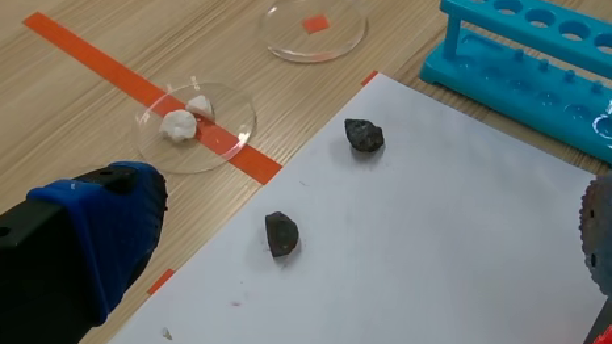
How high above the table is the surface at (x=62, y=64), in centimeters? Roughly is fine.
0
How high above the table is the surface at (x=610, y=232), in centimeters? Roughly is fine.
21
